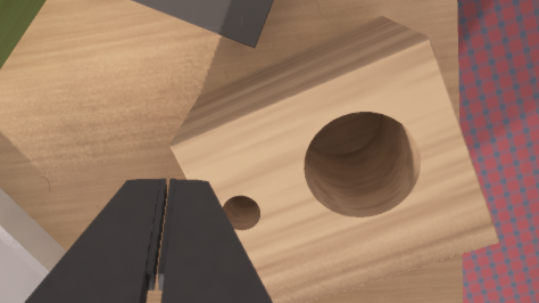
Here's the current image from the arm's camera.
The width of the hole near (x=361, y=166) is 4cm.
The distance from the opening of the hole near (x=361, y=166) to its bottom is 6cm.
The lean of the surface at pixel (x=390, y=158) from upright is 0 deg.
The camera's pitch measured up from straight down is 21 deg.
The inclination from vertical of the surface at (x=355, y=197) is 0 deg.
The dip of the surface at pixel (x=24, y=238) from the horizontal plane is 89 deg.
